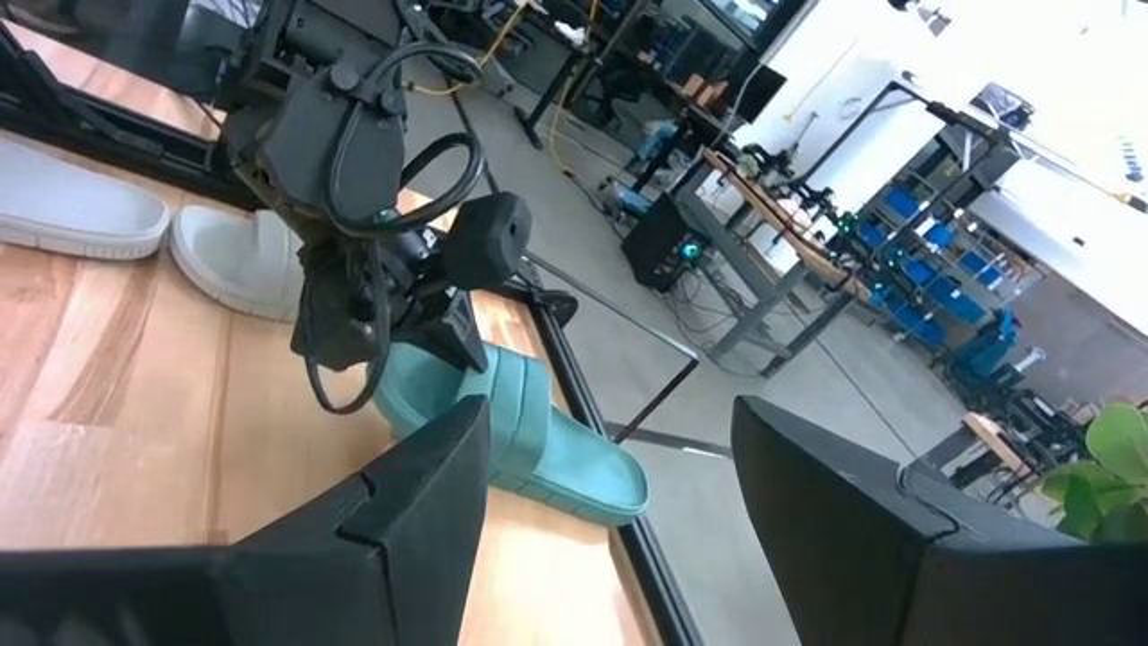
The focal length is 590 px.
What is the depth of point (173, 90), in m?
0.65
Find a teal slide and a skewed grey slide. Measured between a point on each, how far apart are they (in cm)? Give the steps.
Teal slide: pixel (560, 465), depth ≈ 45.8 cm
Skewed grey slide: pixel (74, 212), depth ≈ 42.0 cm
Gap in the image plane ≈ 40.1 cm
Depth gap = 45.8 - 42.0 = 3.8 cm
Total distance = sqrt(gap in the image plane^2 + depth gap^2) = sqrt(40.1^2 + 3.8^2) = 40.3 cm
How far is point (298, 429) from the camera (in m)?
0.43
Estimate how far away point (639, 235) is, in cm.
390.3
